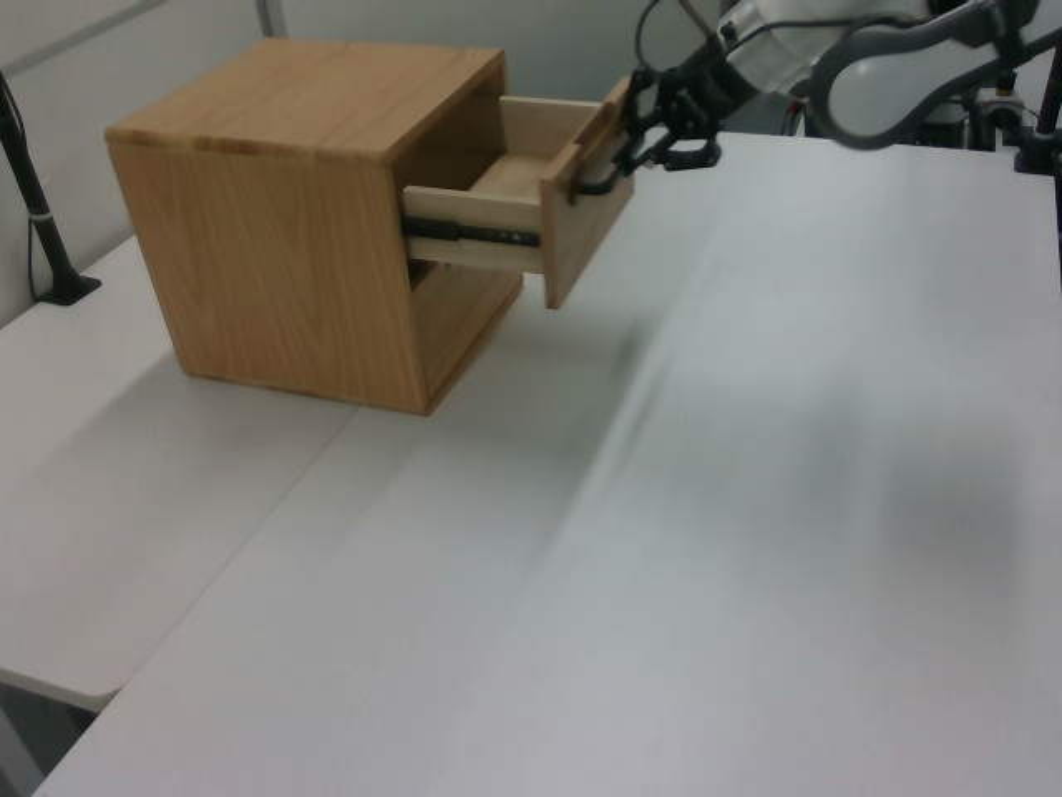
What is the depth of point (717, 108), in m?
1.010
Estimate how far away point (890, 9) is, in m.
0.912
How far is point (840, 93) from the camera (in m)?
0.861
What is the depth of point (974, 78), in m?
0.831
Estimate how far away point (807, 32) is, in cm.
93.2
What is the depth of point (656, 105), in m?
1.056
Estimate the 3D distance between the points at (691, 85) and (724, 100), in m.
0.036
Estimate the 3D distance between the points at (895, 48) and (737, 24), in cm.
17.3
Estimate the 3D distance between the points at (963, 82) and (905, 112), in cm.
4.9
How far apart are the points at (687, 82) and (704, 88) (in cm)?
2.0
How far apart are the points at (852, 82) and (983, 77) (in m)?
0.103
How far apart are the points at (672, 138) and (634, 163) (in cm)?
5.6
